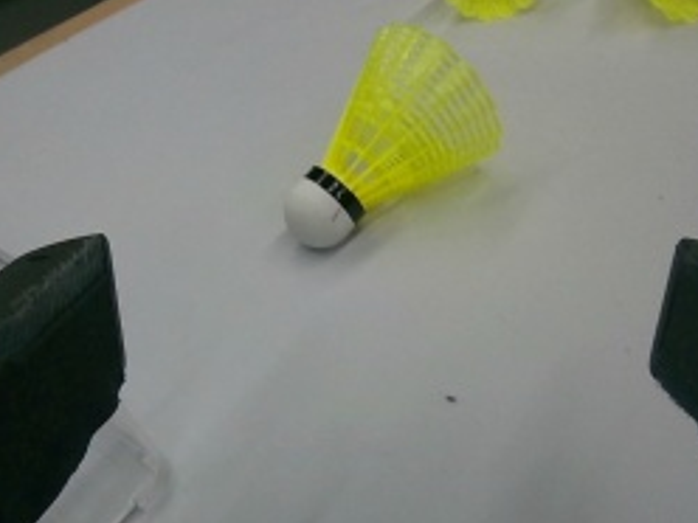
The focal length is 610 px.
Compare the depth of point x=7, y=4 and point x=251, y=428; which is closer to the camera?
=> point x=251, y=428
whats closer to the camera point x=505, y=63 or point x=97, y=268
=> point x=97, y=268
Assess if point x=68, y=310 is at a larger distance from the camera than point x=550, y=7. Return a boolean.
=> false
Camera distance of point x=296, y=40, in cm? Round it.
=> 38
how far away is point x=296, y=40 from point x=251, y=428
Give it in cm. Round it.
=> 27
